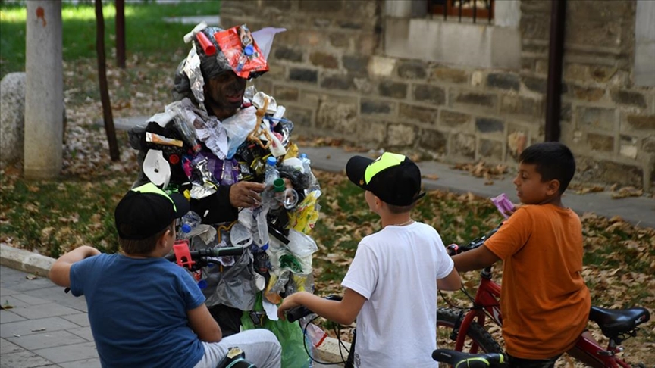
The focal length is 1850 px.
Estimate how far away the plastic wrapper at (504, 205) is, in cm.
819.5
